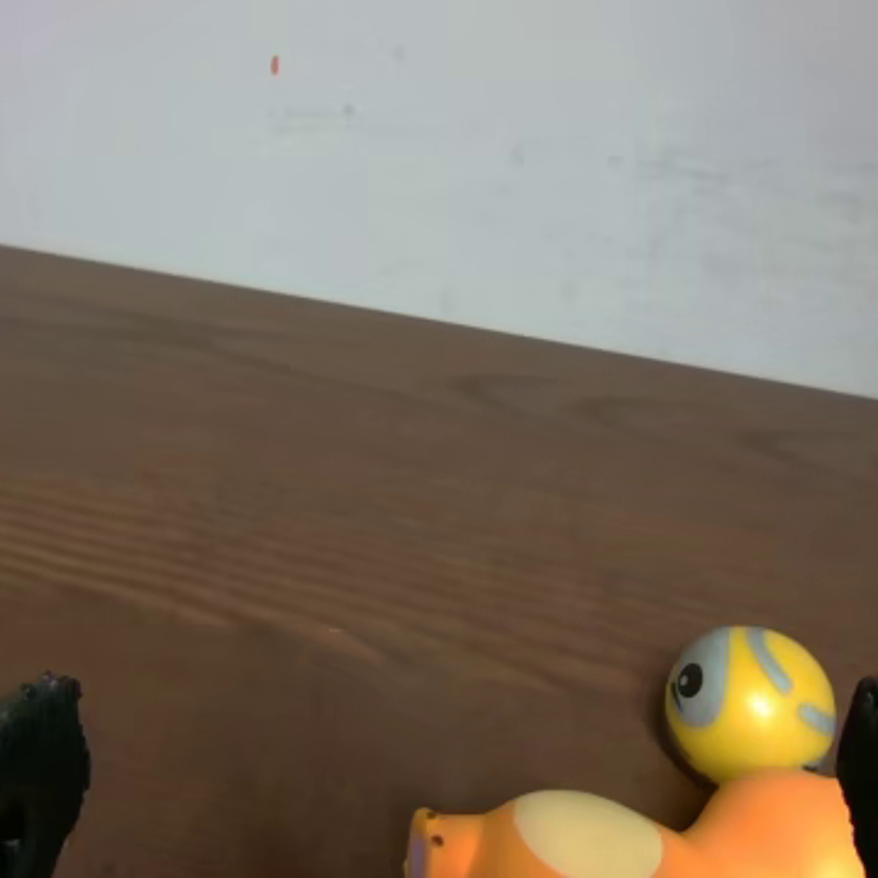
(1) If you want to line up with the orange toy, is it a left or a right move? Use a full sentence.
Solution: To line up with the orange toy, the gripper must shift right.
(2) Which direction, left or right, aligns the end effector with the ball? Use a full sentence.
Solution: From the hand's current position, the ball is to the right.
(3) How far is it, along the gripper's heading, from the fingertips to the ball? Use a full sentence.
Solution: The approach depth from the fingertips to the ball is about 13.0 cm.
(4) Forward distance along the approach axis, fingertips to the orange toy? Use a full sentence.
Solution: The forward offset of the orange toy from the gripper's fingertips along the gripper's axis is 7.5 cm.
(5) To point my fingers straight at the orange toy, up or down in my image? Use a full sentence.
Solution: In the camera picture, the vertical way to aim at the orange toy is down.
